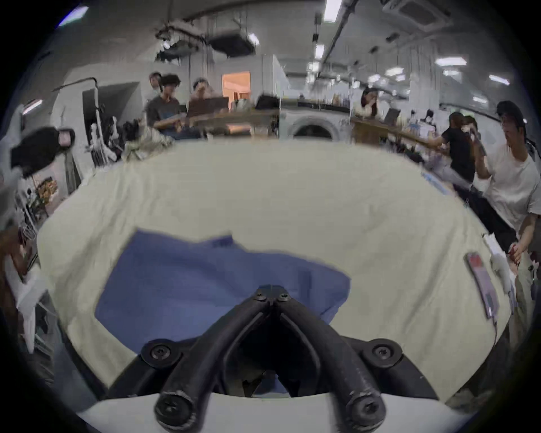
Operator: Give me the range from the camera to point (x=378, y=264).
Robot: 17.8 cm
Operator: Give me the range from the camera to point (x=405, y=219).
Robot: 25.0 cm
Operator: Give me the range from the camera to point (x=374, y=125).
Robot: 98.8 cm
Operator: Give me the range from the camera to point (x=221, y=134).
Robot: 184.7 cm
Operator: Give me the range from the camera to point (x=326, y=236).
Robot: 22.2 cm
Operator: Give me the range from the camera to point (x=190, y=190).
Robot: 33.2 cm
